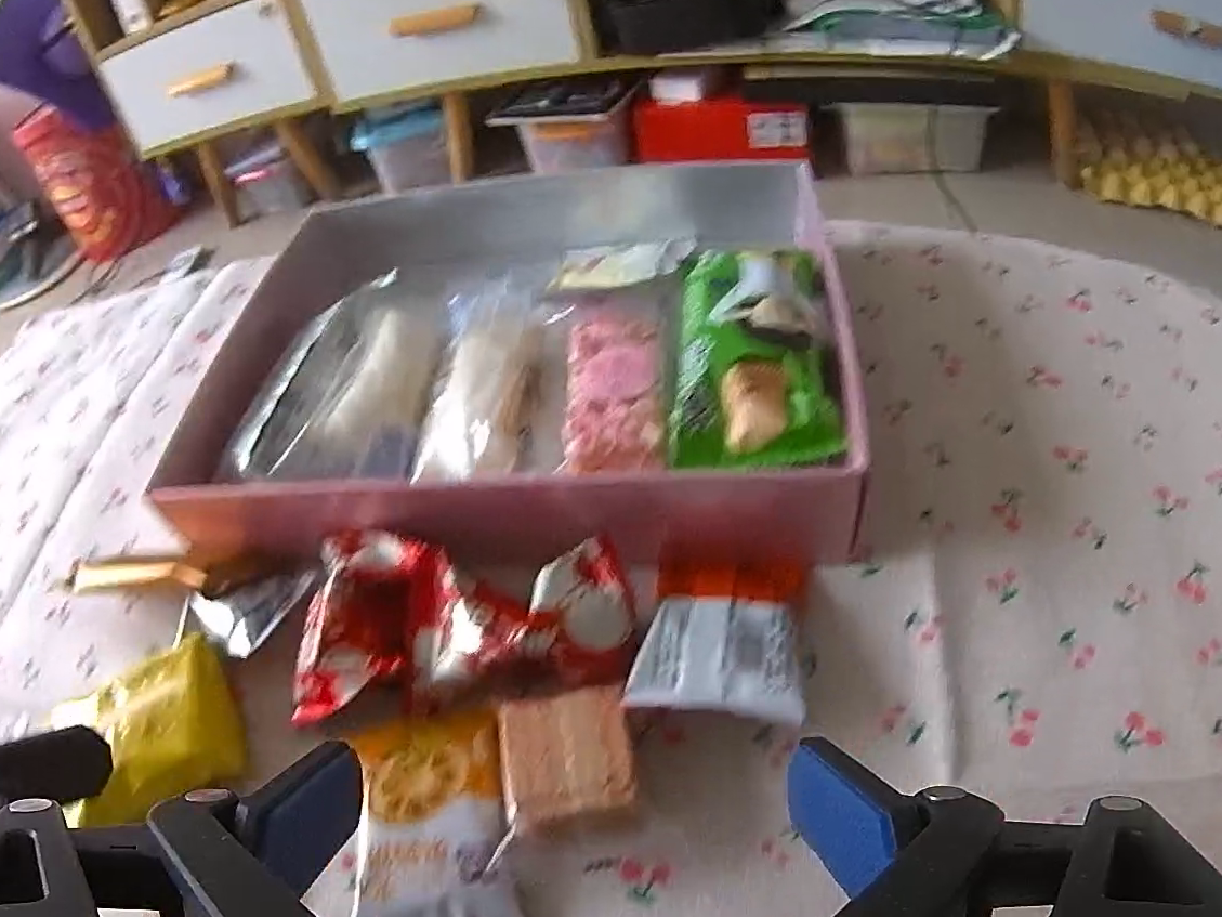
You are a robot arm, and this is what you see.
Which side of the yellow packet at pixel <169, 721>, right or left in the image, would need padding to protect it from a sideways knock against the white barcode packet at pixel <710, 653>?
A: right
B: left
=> A
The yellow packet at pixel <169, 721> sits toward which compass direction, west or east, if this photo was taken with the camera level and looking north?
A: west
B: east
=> A
